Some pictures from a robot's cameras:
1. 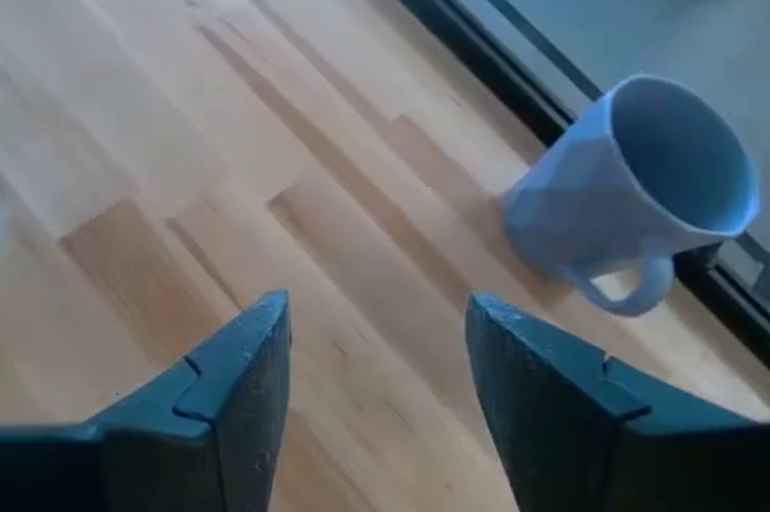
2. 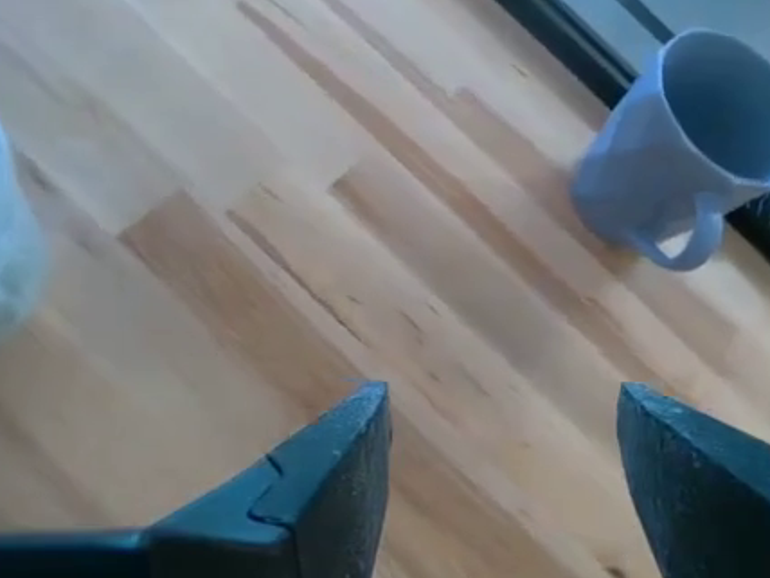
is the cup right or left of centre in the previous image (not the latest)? right
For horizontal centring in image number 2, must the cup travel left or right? left
